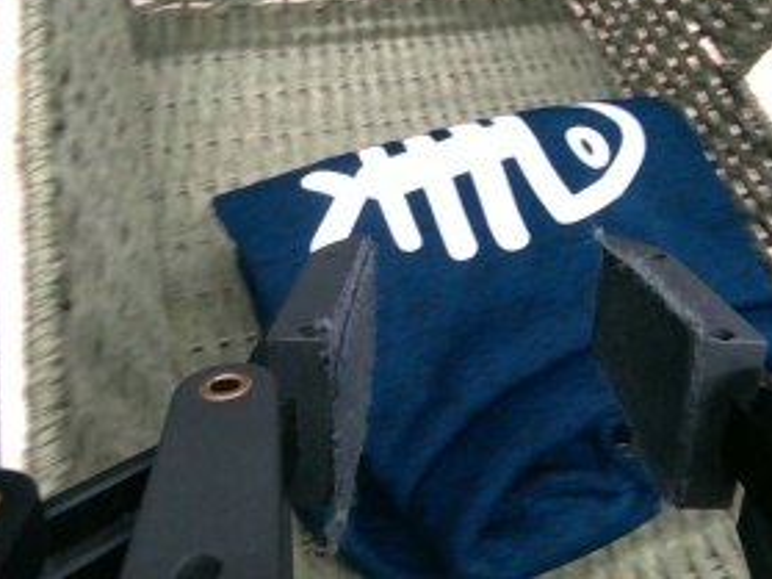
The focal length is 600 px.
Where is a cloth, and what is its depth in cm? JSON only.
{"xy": [502, 488], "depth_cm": 17.0}
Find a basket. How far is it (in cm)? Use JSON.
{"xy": [244, 45], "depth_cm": 31.9}
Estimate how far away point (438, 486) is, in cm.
17.5
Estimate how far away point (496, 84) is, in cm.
33.4
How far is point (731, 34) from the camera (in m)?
0.26
